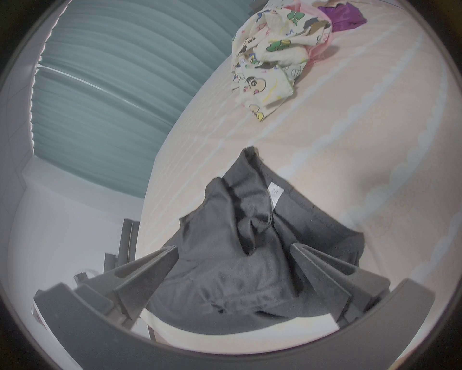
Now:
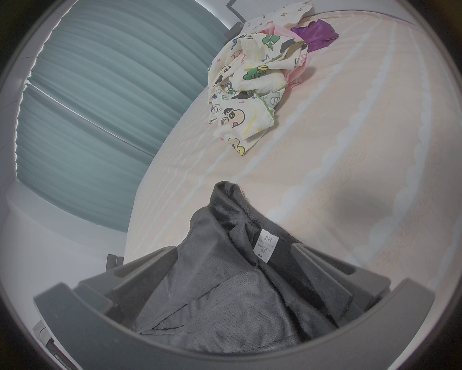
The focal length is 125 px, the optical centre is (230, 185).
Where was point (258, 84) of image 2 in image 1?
[281, 56]
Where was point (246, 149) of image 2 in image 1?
[265, 115]
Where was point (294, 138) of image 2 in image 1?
[309, 108]
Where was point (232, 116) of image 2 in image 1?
[254, 84]
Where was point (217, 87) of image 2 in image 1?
[240, 57]
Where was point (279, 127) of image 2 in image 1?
[297, 97]
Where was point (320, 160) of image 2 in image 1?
[330, 128]
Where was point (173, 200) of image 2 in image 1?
[193, 161]
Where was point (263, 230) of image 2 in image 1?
[272, 183]
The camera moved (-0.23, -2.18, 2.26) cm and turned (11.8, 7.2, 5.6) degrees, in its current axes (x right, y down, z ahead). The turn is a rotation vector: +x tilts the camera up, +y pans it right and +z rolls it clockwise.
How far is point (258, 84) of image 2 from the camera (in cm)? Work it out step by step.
In image 1: (281, 56)
Lens distortion: too large to triangulate
Depth by eye: about 15.7 cm
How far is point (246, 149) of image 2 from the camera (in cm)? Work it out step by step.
In image 1: (265, 115)
Lens distortion: too large to triangulate
Depth by eye: about 18.2 cm
